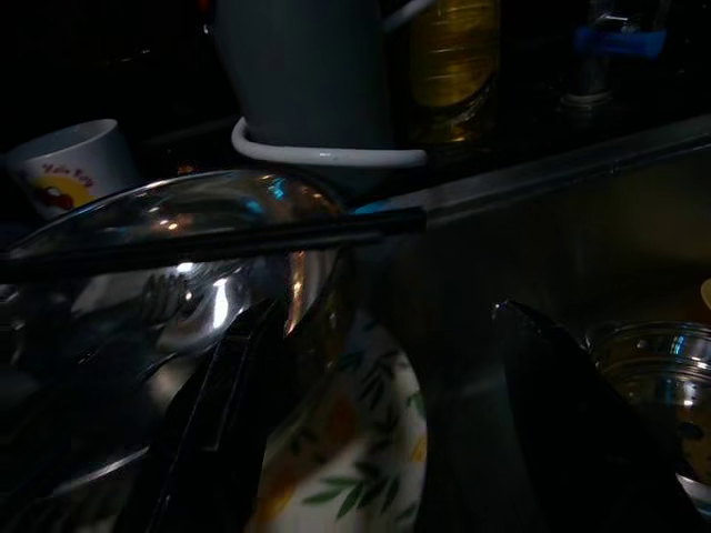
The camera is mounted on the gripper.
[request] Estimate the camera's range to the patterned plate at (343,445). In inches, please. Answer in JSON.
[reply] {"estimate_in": 6.6}
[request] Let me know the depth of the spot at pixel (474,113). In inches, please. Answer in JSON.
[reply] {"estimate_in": 15.2}
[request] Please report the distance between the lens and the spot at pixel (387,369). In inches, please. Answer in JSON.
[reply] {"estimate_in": 7.3}
